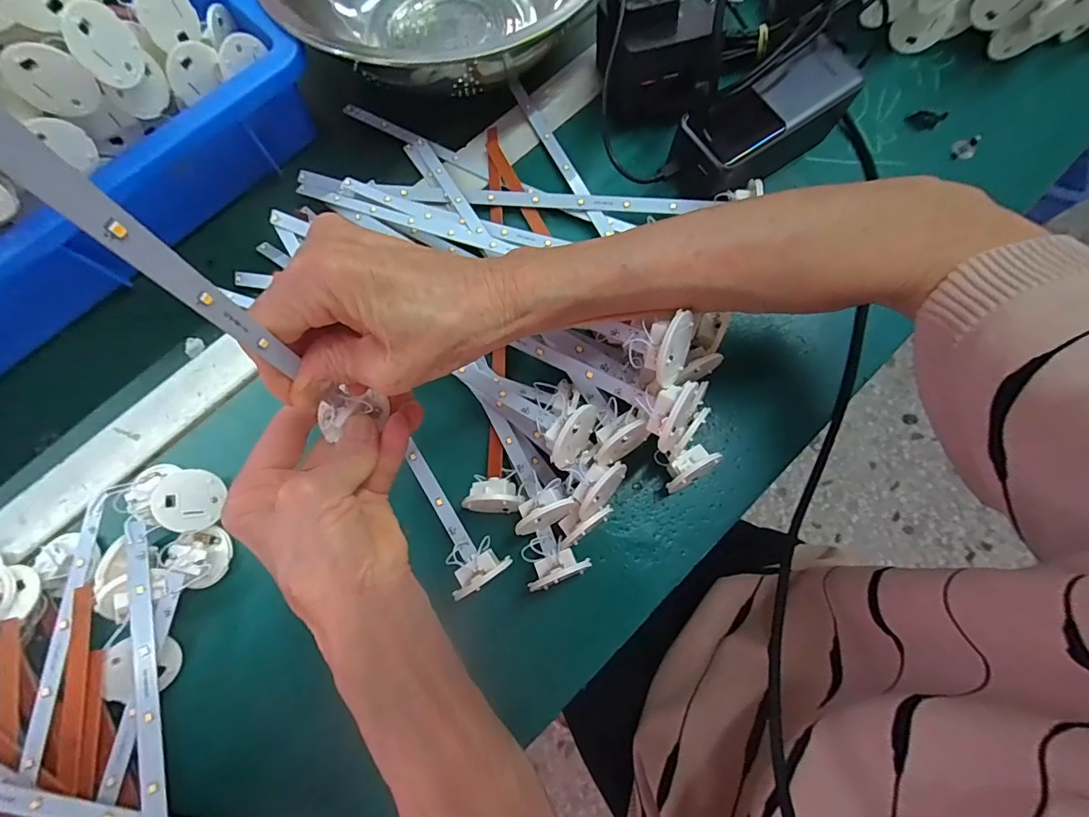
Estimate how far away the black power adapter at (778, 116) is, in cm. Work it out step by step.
Opposite edges: (673, 177), (855, 65)
True span ≈ 15.4 cm
Span in pixels = sqrt((855 - 673)^2 + (177 - 65)^2) = 214 px
Focal length ≈ 480 px
Distance = focal length * true span / span in pixels = 480 * 15.4 / 214 = 34.5 cm
